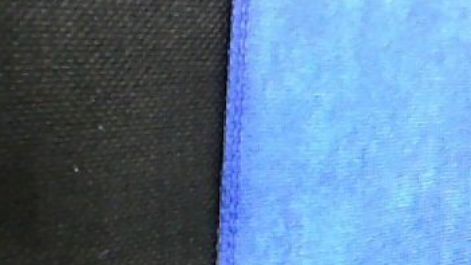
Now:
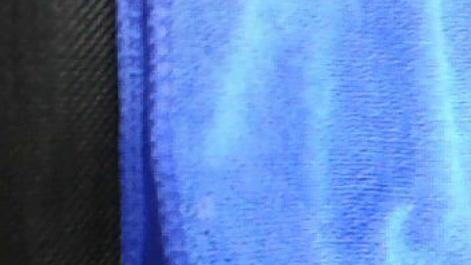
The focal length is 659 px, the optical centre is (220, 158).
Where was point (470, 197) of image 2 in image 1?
out of view
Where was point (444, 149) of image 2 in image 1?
out of view
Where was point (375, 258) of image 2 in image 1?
out of view
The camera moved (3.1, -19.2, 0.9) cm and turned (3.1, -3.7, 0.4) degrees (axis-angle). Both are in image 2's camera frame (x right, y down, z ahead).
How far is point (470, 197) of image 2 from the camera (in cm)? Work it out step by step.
Same point in image 1: out of view, so can't triangulate
Depth by eye: about 18.9 cm
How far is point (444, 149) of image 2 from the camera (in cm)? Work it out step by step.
Same point in image 1: out of view, so can't triangulate
Depth by eye: about 18.2 cm
